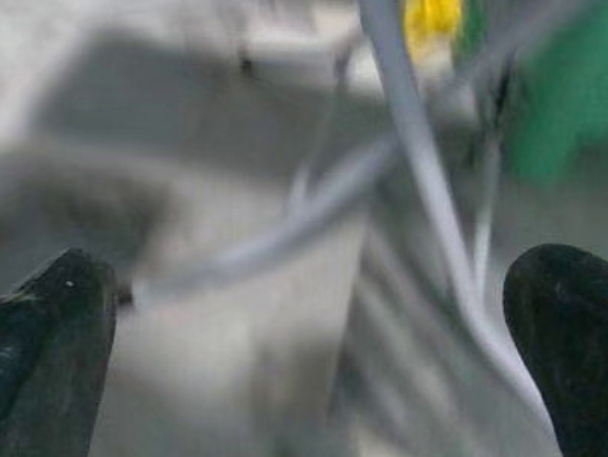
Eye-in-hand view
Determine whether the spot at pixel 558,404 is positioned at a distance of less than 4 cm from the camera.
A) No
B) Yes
A)
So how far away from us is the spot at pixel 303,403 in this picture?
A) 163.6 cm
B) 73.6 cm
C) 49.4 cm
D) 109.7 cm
B)
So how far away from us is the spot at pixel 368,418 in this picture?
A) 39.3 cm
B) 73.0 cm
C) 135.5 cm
B)
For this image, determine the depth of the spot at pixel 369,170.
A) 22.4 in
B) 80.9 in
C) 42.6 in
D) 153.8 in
A)
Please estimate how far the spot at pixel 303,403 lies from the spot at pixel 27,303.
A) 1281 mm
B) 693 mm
B)
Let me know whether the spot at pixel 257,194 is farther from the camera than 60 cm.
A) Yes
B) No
A)
